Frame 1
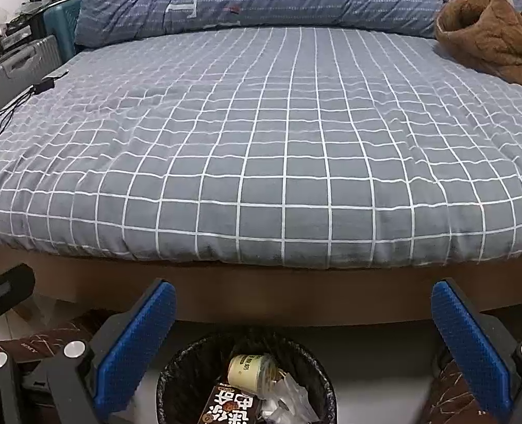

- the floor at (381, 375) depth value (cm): 63.0
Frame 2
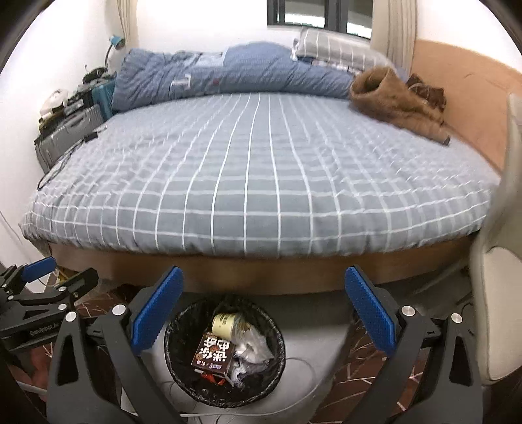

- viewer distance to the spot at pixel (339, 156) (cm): 41.7
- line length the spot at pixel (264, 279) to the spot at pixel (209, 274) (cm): 11.1
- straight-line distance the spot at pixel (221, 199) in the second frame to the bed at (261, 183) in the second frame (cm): 7.1
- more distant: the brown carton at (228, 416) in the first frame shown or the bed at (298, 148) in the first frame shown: brown carton
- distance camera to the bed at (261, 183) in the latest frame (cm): 32.4
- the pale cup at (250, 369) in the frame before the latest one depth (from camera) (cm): 48.9
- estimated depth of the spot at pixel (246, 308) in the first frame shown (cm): 46.7
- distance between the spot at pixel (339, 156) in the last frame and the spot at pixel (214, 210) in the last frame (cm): 29.7
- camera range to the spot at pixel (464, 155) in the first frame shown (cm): 37.0
